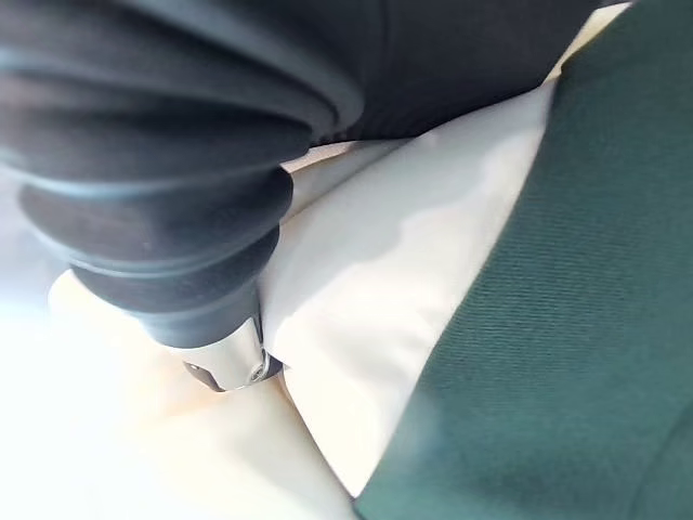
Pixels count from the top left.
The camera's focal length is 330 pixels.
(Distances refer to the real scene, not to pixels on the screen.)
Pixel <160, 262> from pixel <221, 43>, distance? About 6.0cm apart.
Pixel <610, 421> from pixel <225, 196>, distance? About 8.8cm apart.
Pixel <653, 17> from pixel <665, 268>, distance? About 6.6cm apart.
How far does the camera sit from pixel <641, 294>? 9.1cm.
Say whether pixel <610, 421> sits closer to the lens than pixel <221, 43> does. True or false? false
